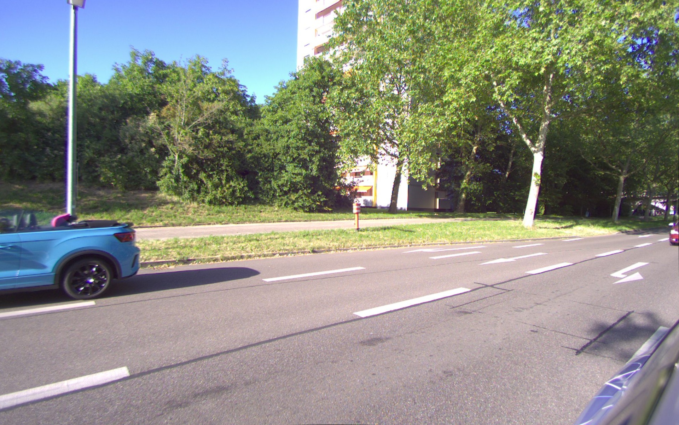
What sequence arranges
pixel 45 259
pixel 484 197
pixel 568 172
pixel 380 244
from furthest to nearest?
pixel 568 172
pixel 484 197
pixel 380 244
pixel 45 259

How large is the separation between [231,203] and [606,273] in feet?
56.4

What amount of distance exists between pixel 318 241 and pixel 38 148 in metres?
15.2

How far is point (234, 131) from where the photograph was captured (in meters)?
23.0

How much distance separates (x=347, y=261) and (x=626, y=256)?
9667 mm

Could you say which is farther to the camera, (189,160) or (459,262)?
(189,160)

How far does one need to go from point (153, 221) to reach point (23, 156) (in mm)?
7376

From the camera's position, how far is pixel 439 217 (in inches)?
964

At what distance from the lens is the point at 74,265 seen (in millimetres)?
5620

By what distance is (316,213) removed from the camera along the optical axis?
2160 centimetres

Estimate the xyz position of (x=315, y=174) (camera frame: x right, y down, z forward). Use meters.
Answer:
(-1.22, -2.14, 22.78)

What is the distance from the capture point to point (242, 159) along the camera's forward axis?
2150 cm

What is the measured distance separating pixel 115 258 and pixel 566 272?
9.97 meters

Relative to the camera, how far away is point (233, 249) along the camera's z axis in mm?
10628

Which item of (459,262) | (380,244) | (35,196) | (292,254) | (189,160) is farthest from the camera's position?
(189,160)

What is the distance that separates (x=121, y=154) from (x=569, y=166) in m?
47.5

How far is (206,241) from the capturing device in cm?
1143

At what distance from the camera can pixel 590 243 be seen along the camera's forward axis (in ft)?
52.6

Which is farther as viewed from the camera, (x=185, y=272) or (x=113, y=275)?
(x=185, y=272)

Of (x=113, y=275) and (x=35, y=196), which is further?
(x=35, y=196)

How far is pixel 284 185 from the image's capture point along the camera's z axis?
21.7m

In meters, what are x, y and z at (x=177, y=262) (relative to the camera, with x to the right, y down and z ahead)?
(-4.15, 1.36, 9.24)

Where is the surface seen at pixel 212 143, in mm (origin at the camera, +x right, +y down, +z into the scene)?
(-6790, -3444, 19524)
